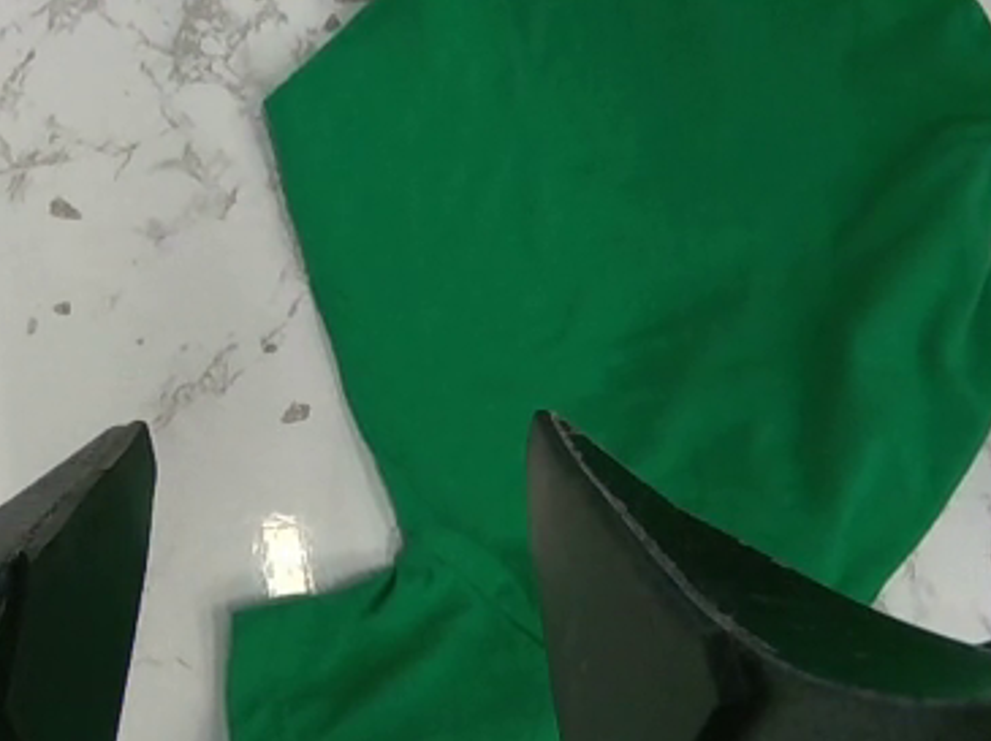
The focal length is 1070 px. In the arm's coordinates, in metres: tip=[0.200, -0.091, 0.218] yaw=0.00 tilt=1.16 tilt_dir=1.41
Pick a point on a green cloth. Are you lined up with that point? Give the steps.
Green cloth: at (661, 191)
Where the gripper would land if lowered vertically: (121, 529)
Error right in the image ~ 0.214 m
Error up in the image ~ 0.141 m
Image right, in the arm's axes = (cos(yaw), sin(yaw)) = (cos(0.00), sin(0.00)) = (1.000, 0.000)
Image up, in the arm's axes = (-sin(yaw), cos(yaw)) = (0.000, 1.000)
Move = error right * image right + error up * image up = 0.214 * (1.000, 0.000) + 0.141 * (0.000, 1.000) = (0.214, 0.141) m
Target = tip + move = (0.200, -0.091) + (0.214, 0.141) = (0.414, 0.050) m
Length of the move = sqrt(0.214**2 + 0.141**2) = 0.256 m
Lined up (within 0.02 m)? 0.256 >= 0.02, so no
